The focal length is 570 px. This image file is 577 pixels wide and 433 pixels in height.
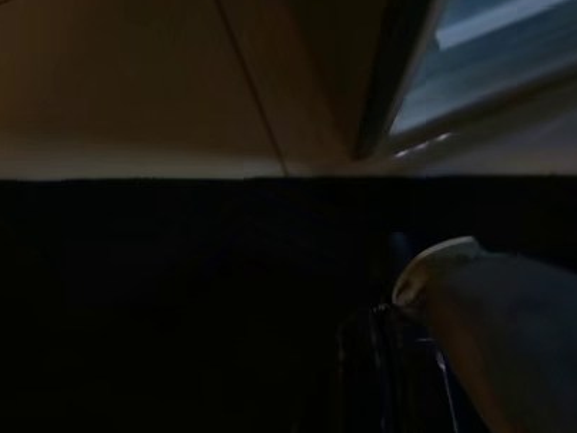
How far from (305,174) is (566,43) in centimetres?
29.6

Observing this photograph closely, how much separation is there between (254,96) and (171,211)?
16.2 centimetres

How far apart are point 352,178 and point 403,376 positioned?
22.29 inches

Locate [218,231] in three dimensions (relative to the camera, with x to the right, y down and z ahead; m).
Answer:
(-0.077, 0.018, 0.653)

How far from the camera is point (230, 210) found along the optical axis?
654 mm

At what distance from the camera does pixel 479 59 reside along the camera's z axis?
0.510 m

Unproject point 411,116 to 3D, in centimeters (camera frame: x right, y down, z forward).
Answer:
(12.0, -9.6, 54.5)

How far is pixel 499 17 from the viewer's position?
1.126ft

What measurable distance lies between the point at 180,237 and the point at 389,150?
0.841 feet

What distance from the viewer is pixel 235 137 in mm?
660

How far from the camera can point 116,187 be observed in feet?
2.224

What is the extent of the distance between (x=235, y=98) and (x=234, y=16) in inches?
3.84

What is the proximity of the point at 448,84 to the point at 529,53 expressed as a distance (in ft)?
0.264

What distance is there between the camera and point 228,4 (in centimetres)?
67.8

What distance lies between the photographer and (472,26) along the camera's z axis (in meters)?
0.344

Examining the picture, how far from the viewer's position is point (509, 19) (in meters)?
0.344

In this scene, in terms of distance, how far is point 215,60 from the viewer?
0.673 m

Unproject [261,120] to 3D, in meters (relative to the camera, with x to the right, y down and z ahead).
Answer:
(-0.028, -0.108, 0.658)
